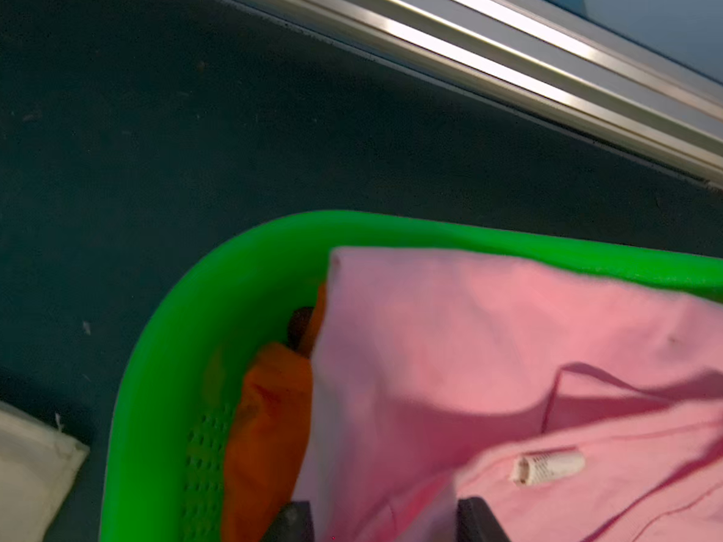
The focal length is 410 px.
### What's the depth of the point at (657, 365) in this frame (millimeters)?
164

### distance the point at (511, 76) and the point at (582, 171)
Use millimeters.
91

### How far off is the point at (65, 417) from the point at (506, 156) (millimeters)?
277

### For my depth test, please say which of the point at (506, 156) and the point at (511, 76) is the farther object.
point at (506, 156)

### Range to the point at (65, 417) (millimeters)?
203

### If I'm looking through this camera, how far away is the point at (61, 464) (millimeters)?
195

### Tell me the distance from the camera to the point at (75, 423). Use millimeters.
203

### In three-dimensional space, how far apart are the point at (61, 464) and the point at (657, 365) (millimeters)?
263

